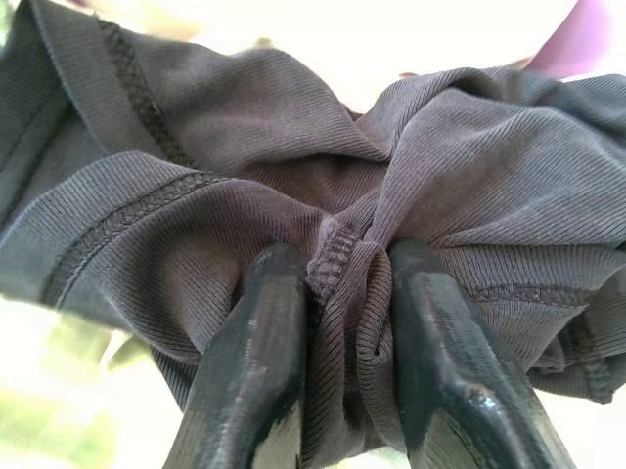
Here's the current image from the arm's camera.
Input: what is distance between pixel (324, 308) and the dark grey garment at (292, 147)
Output: 53 mm
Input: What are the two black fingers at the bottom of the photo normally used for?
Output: They are normally used for gripping and holding objects.
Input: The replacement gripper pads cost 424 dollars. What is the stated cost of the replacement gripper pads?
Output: The stated cost is 424 dollars.
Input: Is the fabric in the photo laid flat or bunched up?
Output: Bunched up and creased
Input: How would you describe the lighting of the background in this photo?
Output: The background is very bright and appears overexposed.
